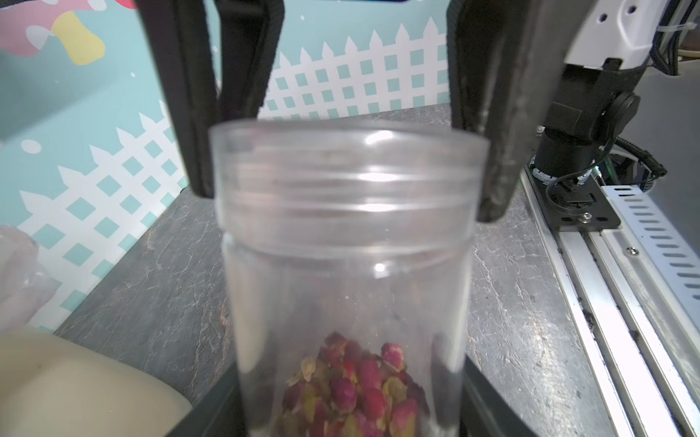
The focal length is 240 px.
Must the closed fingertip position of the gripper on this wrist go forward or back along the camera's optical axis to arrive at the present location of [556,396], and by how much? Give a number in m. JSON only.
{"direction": "forward", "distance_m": 0.112}

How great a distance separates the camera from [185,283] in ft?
1.26

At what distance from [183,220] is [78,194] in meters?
0.18

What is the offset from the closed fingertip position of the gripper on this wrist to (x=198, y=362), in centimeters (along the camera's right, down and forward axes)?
(-18.7, 12.0, 19.9)

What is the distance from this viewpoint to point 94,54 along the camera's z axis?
0.47 metres

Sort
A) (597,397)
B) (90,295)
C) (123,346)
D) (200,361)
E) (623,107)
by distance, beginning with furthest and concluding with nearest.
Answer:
1. (90,295)
2. (123,346)
3. (200,361)
4. (623,107)
5. (597,397)

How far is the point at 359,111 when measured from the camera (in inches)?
26.90

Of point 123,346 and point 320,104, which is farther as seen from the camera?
point 320,104

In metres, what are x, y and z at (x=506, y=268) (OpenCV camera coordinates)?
(0.180, 0.062, 0.288)

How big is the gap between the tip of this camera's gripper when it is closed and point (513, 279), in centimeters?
25.9

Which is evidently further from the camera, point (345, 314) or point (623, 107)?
point (623, 107)

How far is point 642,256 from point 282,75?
747mm

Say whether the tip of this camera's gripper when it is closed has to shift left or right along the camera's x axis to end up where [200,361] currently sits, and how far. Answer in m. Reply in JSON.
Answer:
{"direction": "left", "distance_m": 0.185}

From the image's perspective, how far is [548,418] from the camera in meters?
0.20

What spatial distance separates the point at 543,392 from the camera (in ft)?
0.69

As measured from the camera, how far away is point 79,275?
0.45 meters

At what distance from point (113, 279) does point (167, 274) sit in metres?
0.12

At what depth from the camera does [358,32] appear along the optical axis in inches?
21.82

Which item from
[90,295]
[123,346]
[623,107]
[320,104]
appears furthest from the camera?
[320,104]

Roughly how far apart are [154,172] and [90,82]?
0.603 ft

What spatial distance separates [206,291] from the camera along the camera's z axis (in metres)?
0.36

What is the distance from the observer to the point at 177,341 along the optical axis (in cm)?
32.0

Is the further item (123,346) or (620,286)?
(123,346)

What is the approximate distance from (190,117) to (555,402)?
30.7 centimetres

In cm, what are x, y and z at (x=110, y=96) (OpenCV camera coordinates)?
(-49.8, -22.1, 49.9)

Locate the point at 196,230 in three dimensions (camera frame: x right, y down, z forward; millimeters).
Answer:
(-300, 33, 466)

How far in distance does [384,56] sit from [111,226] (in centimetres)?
68.3
